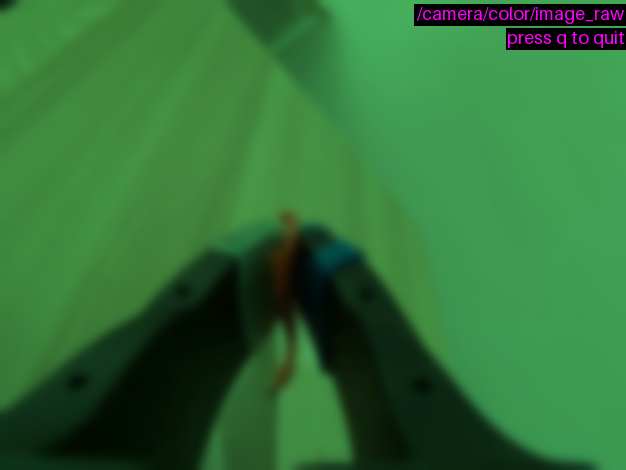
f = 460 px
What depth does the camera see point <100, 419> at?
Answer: 0.057 m
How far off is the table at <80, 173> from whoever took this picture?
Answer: 0.282 m
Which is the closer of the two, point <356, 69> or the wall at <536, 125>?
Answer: the wall at <536, 125>
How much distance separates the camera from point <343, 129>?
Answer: 1.143 m
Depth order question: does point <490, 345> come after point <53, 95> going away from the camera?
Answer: yes
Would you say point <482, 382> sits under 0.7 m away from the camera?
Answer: no
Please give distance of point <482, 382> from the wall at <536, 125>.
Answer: 0.567 m
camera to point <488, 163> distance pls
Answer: 0.976 m
